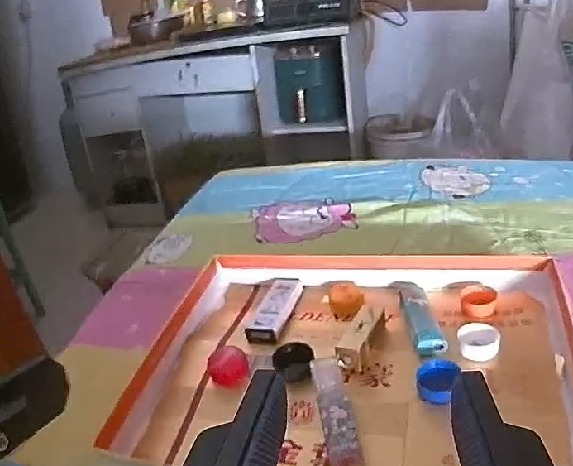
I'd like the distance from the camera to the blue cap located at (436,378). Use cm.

Around 31.0 centimeters

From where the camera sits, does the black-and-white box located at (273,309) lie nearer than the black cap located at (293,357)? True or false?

False

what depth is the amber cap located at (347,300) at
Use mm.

Around 407 millimeters

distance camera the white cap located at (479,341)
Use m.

Around 0.336 meters

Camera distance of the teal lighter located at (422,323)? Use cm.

Around 35.7 centimeters

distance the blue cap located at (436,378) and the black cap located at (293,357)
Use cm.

Around 10.1 centimeters

